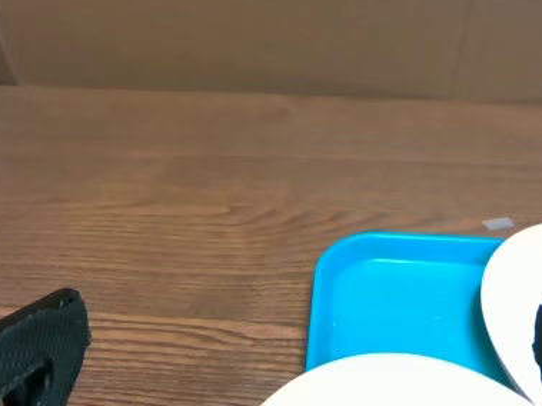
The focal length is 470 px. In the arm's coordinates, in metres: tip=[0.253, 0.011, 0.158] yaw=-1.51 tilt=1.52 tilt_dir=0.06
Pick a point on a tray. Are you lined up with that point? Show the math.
Tray: pixel (396, 299)
Going straight down, the gripper lands: below the image
Error right in the image ≈ 0.063 m
Error up in the image ≈ 0.158 m
Image right, in the arm's axes = (cos(yaw), sin(yaw)) = (cos(-1.51), sin(-1.51)) = (0.061, -0.998)
Image up, in the arm's axes = (-sin(yaw), cos(yaw)) = (0.998, 0.061)
Move = error right * image right + error up * image up = 0.063 * (0.061, -0.998) + 0.158 * (0.998, 0.061) = (0.162, -0.053) m
Goal = tip + move = (0.253, 0.011) + (0.162, -0.053) = (0.415, -0.042) m
Length of the move = sqrt(0.162^2 + (-0.053)^2) = 0.170 m
Lined up (within 0.02 m)? 0.170 >= 0.02, so no
